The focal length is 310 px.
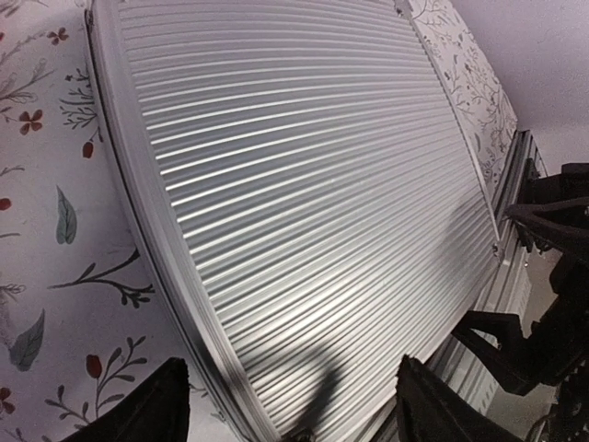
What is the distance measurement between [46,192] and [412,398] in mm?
165

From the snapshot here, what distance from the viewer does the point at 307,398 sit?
3.72 inches

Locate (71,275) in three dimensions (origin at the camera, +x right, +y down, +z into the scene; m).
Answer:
(-0.097, 0.026, 0.114)

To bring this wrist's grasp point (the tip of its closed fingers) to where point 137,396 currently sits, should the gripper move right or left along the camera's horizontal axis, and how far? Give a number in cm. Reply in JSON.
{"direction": "left", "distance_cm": 4.1}

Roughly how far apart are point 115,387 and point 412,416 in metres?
0.124

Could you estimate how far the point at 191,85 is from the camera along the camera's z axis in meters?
0.092

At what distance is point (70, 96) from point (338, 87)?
13.1 cm

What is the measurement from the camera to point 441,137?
0.546 ft

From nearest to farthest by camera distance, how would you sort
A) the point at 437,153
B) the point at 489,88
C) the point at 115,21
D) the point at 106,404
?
the point at 115,21
the point at 106,404
the point at 437,153
the point at 489,88

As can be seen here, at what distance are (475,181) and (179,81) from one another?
0.601 ft

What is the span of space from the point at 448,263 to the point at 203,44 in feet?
0.495

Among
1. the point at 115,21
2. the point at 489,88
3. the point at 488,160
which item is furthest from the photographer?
the point at 489,88

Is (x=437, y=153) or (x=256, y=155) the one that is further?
(x=437, y=153)

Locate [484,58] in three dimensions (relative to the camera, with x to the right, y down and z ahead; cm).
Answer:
(34.9, -28.7, 44.4)

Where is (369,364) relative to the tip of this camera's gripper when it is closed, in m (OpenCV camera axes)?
(0.030, 0.005, 0.017)

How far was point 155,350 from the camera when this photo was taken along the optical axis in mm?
127

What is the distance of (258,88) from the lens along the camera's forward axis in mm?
105

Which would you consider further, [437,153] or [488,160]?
[488,160]

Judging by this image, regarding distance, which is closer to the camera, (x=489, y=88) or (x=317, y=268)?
(x=317, y=268)

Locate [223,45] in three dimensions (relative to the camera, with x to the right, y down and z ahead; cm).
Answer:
(-2.5, -6.2, 10.1)

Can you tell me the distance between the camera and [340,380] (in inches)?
4.02

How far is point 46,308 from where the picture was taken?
0.105 meters

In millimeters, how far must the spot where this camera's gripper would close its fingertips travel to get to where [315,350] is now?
12

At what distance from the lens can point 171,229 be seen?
0.262 ft

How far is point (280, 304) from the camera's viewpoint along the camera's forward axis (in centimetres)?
9.6

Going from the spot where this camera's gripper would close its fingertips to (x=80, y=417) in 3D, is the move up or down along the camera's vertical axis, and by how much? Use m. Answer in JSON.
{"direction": "down", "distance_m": 0.040}

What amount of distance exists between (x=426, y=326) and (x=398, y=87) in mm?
123
